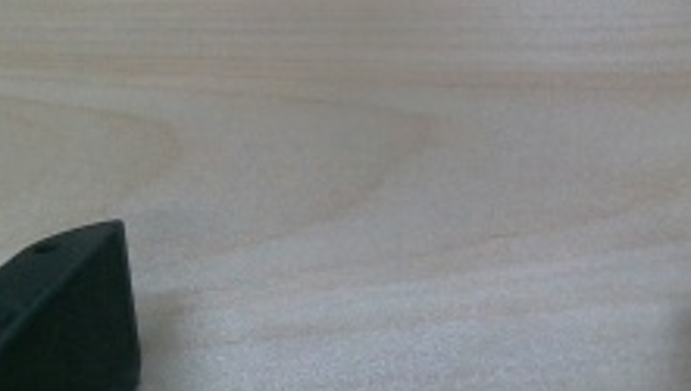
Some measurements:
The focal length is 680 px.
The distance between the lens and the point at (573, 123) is 11.7cm.
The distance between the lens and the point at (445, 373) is 9.6cm.
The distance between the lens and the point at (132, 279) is 10.5cm.
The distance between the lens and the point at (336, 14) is 13.1cm.
